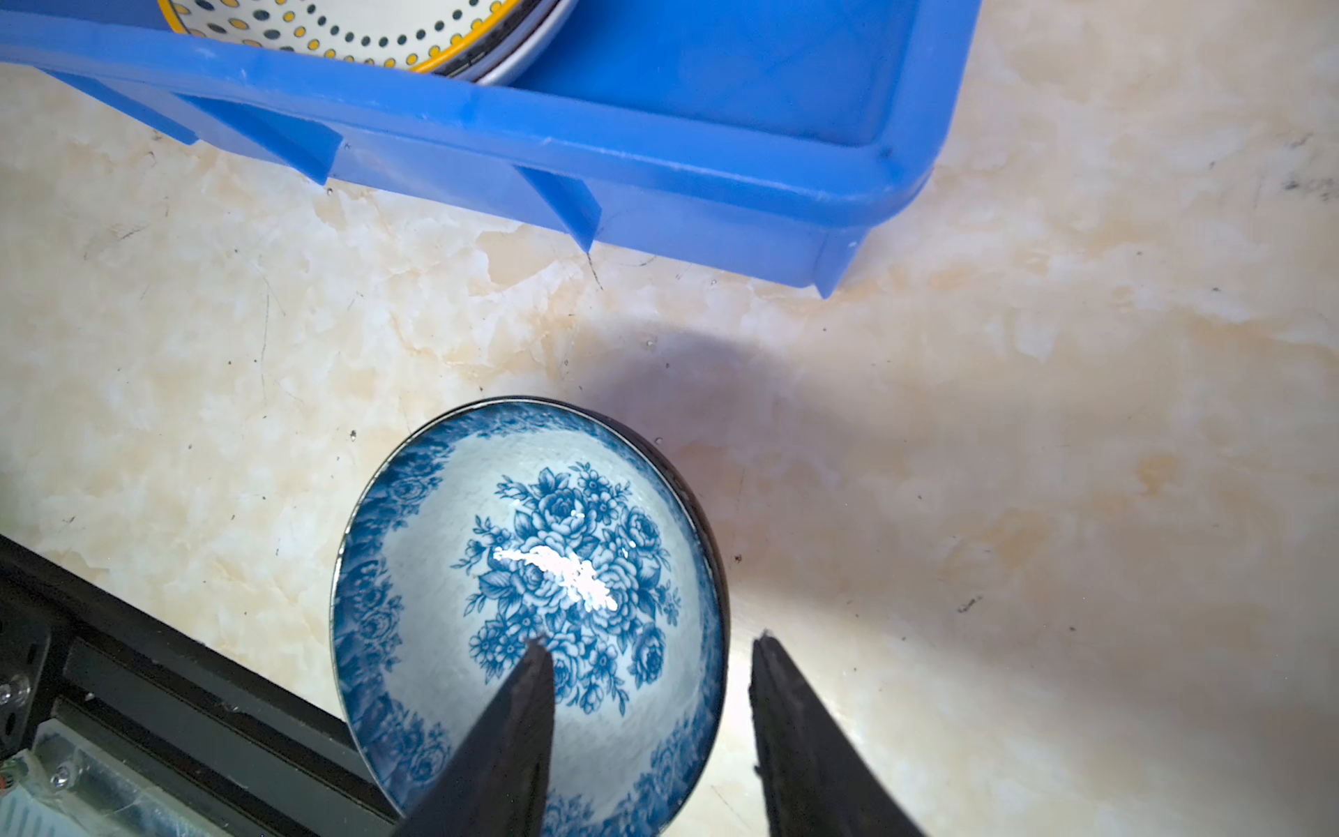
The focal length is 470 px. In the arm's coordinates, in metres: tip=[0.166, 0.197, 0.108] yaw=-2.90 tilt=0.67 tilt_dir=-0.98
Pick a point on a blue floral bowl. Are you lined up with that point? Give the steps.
Blue floral bowl: pixel (537, 551)
Spot straight below the gripper: (685, 603)
Gap right in the image ~ -0.057 m
Gap up in the image ~ 0.010 m
Image right, in the arm's axes = (cos(yaw), sin(yaw)) = (cos(-2.90), sin(-2.90)) = (-0.971, -0.239)
Image up, in the arm's axes = (-sin(yaw), cos(yaw)) = (0.239, -0.971)
Move = gap right * image right + gap up * image up = -0.057 * (-0.971, -0.239) + 0.010 * (0.239, -0.971) = (0.058, 0.004) m
New position = tip + move = (0.166, 0.197) + (0.058, 0.004) = (0.224, 0.201) m
Length of the move = sqrt(0.058**2 + 0.004**2) = 0.058 m
Lined up (within 0.02 m)? 0.058 >= 0.02, so no
